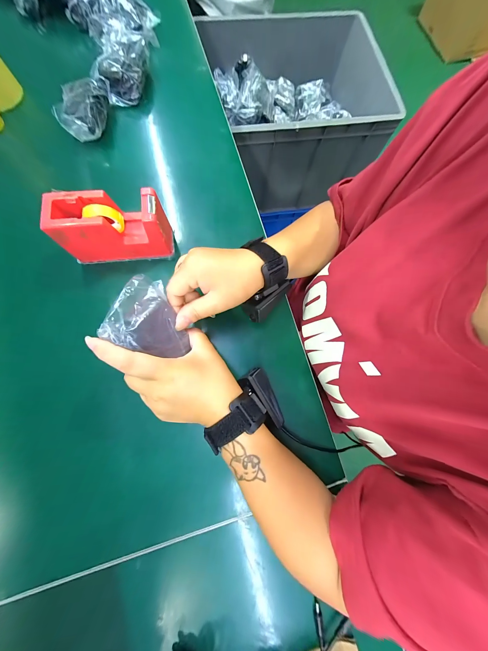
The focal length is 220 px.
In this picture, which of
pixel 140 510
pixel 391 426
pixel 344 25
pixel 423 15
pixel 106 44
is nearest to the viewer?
pixel 391 426

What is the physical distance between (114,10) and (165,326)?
61.5cm

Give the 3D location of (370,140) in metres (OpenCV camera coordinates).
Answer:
(0.336, -0.489, 0.589)

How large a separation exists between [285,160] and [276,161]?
26 mm

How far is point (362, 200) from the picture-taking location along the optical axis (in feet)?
0.775

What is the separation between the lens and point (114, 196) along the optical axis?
49.0 cm

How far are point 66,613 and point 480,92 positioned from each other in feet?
1.940

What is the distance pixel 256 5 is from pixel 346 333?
1.085 metres

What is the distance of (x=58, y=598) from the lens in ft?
0.818

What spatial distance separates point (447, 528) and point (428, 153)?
0.259 meters

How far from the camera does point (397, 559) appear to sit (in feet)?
0.507

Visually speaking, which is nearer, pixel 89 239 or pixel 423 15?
pixel 89 239

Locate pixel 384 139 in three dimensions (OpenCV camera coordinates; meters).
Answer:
(0.376, -0.497, 0.596)

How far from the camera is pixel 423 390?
0.529 ft

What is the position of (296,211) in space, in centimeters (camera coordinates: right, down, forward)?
(19.5, -42.2, 82.7)

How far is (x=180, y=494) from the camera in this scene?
368 millimetres

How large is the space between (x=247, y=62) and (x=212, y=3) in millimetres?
262

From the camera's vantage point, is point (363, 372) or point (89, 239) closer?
point (363, 372)

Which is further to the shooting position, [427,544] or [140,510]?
[140,510]

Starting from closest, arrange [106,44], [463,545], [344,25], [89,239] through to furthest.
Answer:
[463,545]
[89,239]
[106,44]
[344,25]

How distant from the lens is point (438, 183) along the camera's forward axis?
0.158 metres

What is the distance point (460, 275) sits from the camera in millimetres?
149

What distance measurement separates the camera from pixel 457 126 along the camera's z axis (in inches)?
6.01
